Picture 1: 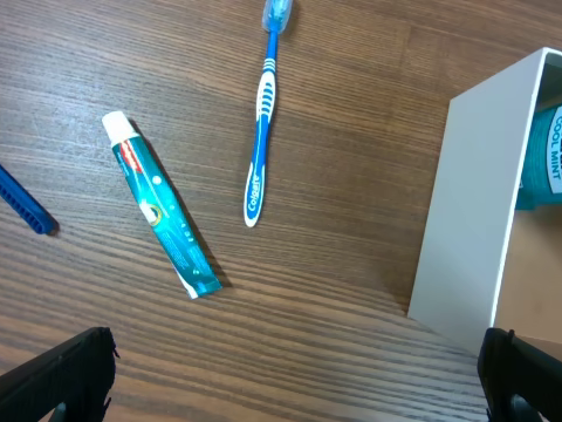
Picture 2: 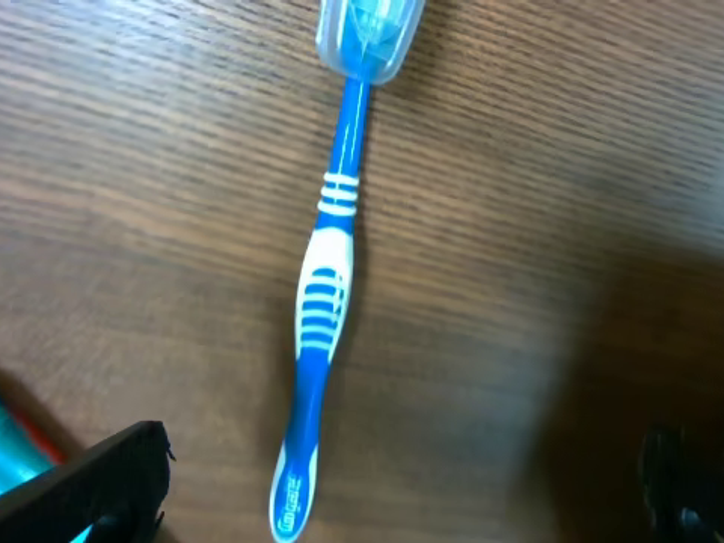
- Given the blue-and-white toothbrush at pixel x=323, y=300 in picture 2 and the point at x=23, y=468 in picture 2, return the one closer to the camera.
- the blue-and-white toothbrush at pixel x=323, y=300 in picture 2
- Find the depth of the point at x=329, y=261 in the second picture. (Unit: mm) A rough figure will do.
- 118 mm
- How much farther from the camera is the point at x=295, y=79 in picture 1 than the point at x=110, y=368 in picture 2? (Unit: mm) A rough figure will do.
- 155 mm
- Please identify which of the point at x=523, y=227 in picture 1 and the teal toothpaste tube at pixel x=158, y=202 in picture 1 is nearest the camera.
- the teal toothpaste tube at pixel x=158, y=202 in picture 1
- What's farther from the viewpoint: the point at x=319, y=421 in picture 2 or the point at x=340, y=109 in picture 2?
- the point at x=319, y=421 in picture 2
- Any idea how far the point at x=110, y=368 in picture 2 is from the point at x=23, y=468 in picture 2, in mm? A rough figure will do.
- 34 mm
